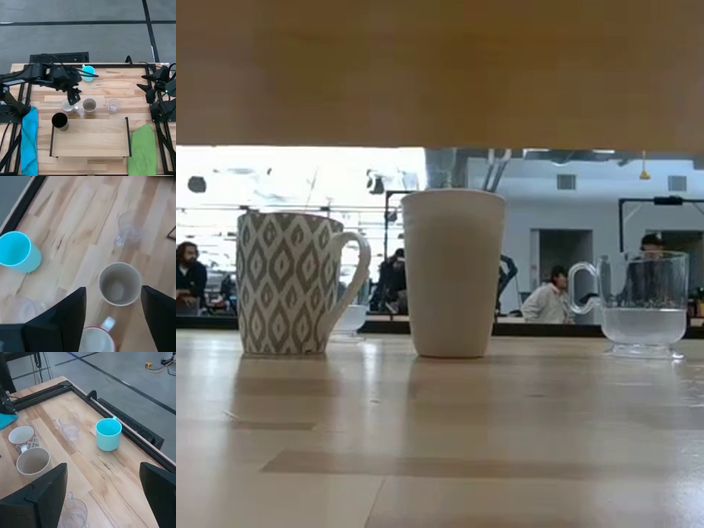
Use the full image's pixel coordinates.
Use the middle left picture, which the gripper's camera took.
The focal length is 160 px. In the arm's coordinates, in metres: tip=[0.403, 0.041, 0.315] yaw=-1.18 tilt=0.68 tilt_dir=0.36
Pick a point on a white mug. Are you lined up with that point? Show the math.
White mug: at (97, 343)
Spot straight below the gripper: (100, 313)
Error right in the picture ≈ -0.009 m
Error up in the picture ≈ -0.061 m
Picture right, in the arm's axes = (cos(yaw), sin(yaw)) = (cos(-1.18), sin(-1.18)) = (0.381, -0.925)
Picture up, in the arm's axes = (-sin(yaw), cos(yaw)) = (0.925, 0.381)
Move = error right * picture right + error up * picture up = -0.009 * (0.381, -0.925) + (-0.061) * (0.925, 0.381) = (-0.060, -0.015) m
Target = tip + move = (0.403, 0.041) + (-0.060, -0.015) = (0.343, 0.026) m
Distance to move = sqrt((-0.060)^2 + (-0.015)^2) = 0.062 m
Lined up (within 0.02 m)? 0.062 >= 0.02, so no
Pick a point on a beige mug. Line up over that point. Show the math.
Beige mug: at (120, 283)
Spot straight below the gripper: (100, 313)
Error right in the picture ≈ 0.056 m
Error up in the picture ≈ 0.075 m
Picture right, in the arm's axes = (cos(yaw), sin(yaw)) = (cos(-1.18), sin(-1.18)) = (0.381, -0.925)
Picture up, in the arm's axes = (-sin(yaw), cos(yaw)) = (0.925, 0.381)
Move = error right * picture right + error up * picture up = 0.056 * (0.381, -0.925) + 0.075 * (0.925, 0.381) = (0.091, -0.023) m
Target = tip + move = (0.403, 0.041) + (0.091, -0.023) = (0.494, 0.018) m
Distance to move = sqrt(0.091^2 + (-0.023)^2) = 0.094 m
Already lined up (within 0.02 m)? 0.094 >= 0.02, so no
